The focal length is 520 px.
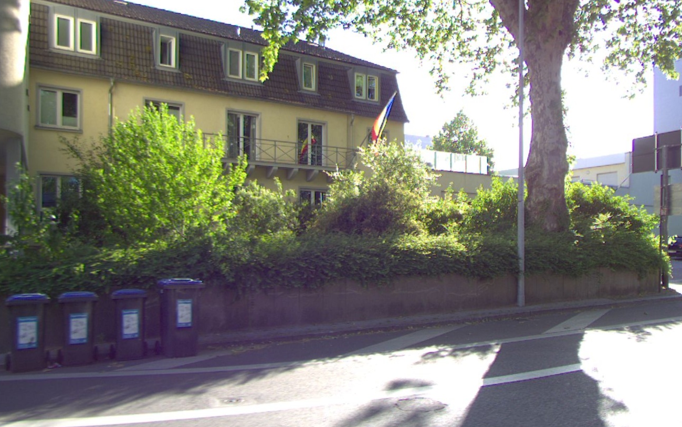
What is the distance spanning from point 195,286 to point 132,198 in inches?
89.9

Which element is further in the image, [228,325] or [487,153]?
[487,153]

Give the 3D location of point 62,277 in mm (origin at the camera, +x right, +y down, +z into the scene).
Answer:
(-4125, 907, 7623)

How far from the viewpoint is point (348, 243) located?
10.8m

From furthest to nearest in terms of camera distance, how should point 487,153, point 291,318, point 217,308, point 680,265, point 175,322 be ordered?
point 487,153, point 680,265, point 291,318, point 217,308, point 175,322

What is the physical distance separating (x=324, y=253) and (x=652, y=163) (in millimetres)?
13643

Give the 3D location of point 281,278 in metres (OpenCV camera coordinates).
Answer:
(-1.06, 1.13, 9.24)

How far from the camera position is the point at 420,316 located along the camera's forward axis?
10.3m

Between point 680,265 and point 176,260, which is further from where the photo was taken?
point 680,265

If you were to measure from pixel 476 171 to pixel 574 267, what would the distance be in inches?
777

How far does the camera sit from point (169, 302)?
23.6 ft

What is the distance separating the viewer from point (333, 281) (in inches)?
386

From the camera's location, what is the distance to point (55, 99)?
20.4m

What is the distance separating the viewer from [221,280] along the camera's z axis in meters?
8.61

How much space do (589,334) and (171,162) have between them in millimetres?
7536

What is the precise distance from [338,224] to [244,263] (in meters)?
4.67

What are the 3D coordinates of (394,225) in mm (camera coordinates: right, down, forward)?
(1302, 297, 12602)

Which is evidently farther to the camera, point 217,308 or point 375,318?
point 375,318

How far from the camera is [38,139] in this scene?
65.4 ft

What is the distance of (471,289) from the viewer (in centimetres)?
1161

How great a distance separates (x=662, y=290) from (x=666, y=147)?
16.9ft

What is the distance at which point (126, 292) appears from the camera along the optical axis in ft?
23.2

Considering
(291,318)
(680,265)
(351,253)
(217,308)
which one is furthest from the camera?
(680,265)
